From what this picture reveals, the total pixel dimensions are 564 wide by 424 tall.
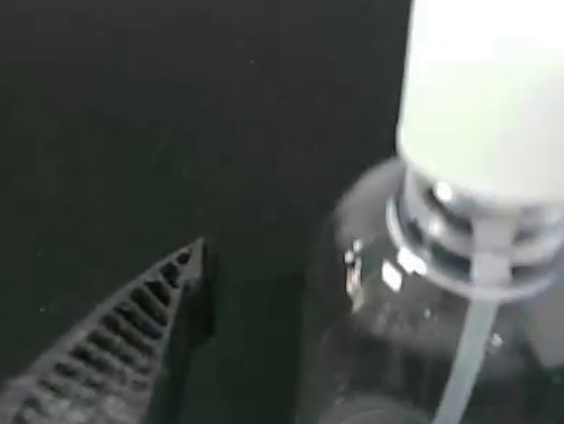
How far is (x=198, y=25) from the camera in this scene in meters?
0.280

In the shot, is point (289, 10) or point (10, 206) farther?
point (289, 10)

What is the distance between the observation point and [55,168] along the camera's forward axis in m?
0.223

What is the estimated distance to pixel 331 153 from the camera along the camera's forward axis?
0.230m

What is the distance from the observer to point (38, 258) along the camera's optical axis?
0.199 meters

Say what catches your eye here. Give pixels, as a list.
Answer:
- edge bottle (432, 394)

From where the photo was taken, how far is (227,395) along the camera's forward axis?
177 millimetres

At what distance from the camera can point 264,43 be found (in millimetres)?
272

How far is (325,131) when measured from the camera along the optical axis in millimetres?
237

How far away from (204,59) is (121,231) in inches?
3.64

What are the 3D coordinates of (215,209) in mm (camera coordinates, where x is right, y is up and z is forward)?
(-22, 1, 216)

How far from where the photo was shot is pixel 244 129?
0.787 ft

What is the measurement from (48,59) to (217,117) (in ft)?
0.251

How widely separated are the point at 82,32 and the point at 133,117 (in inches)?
2.36

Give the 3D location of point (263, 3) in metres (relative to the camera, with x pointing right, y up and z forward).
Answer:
(-0.009, 0.095, 0.291)

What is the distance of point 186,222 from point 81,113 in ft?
0.219
